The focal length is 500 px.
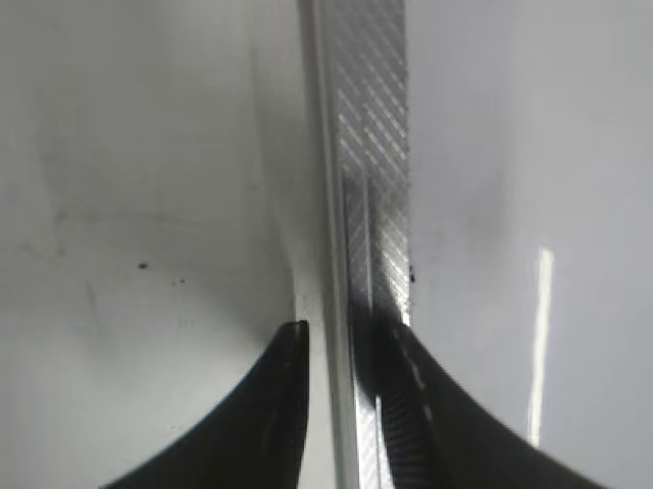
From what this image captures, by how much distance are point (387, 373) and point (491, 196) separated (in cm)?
5.0

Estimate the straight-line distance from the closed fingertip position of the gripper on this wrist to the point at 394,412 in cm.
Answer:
2.2

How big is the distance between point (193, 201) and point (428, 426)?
0.068 m

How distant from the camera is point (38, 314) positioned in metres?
0.112

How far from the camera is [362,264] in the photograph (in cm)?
11.7

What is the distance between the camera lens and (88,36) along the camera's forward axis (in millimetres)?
99

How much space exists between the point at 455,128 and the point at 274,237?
0.049 metres

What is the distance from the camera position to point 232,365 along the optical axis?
4.95 inches

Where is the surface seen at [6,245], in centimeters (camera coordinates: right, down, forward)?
(-6.7, 0.4, 10.6)

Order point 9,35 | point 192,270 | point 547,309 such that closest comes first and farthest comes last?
point 9,35 → point 192,270 → point 547,309

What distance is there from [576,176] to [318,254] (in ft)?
0.223

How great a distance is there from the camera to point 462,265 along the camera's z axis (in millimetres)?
128

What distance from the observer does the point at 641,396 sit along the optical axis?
0.509ft

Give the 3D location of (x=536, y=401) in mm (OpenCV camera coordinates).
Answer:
(61, 51, 147)

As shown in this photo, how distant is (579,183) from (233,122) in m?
0.087

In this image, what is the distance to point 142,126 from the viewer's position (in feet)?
0.346

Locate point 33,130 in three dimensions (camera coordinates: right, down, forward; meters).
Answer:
(-0.059, -0.019, 0.101)

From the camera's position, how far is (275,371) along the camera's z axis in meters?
0.095

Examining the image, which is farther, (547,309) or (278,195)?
(547,309)

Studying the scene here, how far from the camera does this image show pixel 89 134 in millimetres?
104

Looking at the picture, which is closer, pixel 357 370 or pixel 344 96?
pixel 344 96

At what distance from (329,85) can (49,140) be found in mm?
58

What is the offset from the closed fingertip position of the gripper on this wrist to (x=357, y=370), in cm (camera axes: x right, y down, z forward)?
(0.5, 0.1, 0.6)

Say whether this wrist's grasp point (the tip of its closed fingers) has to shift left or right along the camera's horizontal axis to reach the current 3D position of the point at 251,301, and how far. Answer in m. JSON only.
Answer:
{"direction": "left", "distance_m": 0.021}

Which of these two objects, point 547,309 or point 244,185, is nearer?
point 244,185

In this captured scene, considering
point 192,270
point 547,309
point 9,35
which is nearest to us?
point 9,35

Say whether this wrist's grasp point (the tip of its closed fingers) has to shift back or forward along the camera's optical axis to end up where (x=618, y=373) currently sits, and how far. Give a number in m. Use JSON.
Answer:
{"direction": "forward", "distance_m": 0.030}
